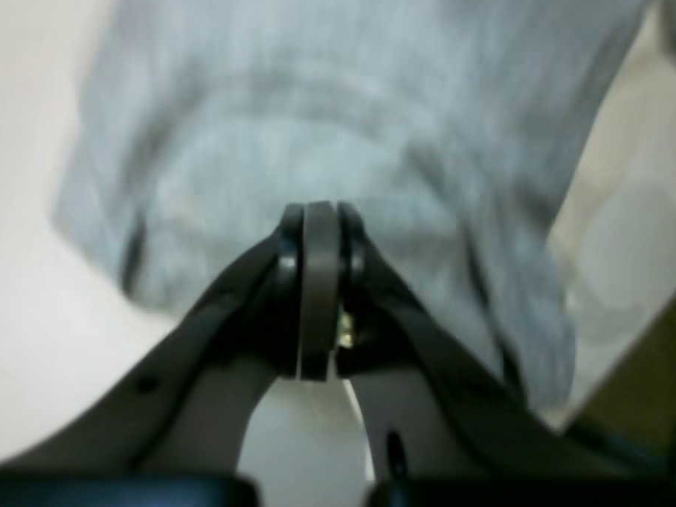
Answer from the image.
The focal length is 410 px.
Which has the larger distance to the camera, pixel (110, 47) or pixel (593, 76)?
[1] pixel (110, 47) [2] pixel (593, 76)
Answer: 2
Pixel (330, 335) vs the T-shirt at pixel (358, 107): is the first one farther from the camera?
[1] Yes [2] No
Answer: 2
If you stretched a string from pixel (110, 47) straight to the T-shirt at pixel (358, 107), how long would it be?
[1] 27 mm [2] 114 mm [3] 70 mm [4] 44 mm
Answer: 2
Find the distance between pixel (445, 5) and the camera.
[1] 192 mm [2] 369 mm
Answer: 1
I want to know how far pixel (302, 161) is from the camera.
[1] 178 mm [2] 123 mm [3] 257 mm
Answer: 1
